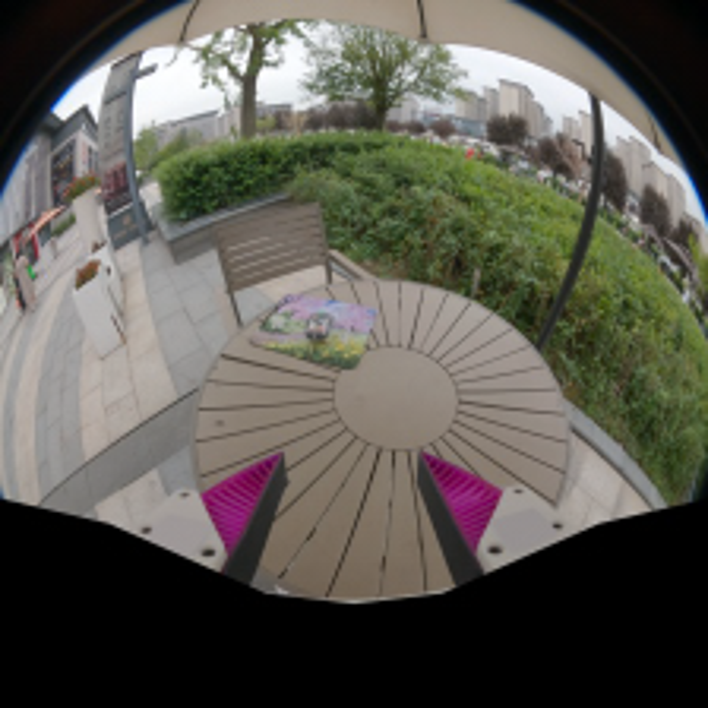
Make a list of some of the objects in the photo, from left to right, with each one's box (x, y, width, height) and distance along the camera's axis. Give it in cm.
- green hedge: [155, 133, 250, 88]; 246.6 cm
- brown slatted chair: [215, 202, 117, 124]; 112.1 cm
- colorful floral placemat: [250, 294, 126, 76]; 62.9 cm

